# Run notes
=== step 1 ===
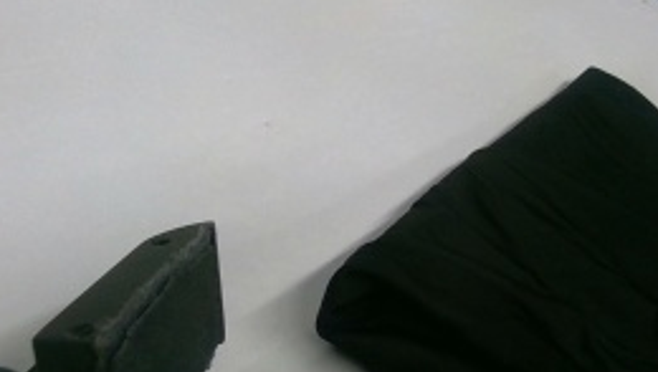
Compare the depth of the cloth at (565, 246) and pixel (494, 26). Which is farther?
Pixel (494, 26).
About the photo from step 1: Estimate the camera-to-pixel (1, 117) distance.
15.0 cm.
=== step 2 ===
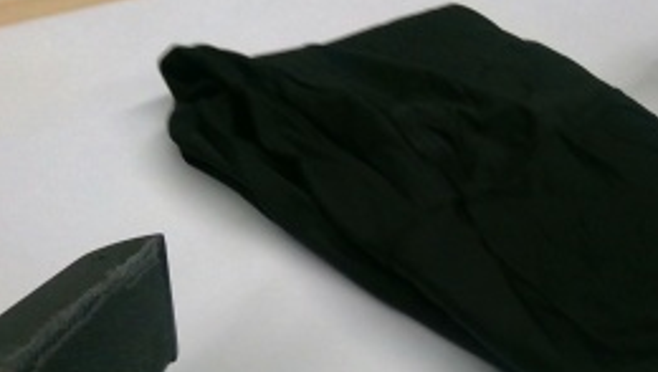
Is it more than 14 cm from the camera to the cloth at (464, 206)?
Yes.
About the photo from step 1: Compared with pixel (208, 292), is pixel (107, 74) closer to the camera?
No.
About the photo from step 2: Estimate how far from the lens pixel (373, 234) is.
20.3 cm.
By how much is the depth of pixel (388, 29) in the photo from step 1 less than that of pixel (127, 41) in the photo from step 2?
9.7 cm.
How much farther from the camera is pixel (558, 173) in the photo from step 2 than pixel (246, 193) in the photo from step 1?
8.4 cm.
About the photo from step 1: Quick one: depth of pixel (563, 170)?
21.2 cm.
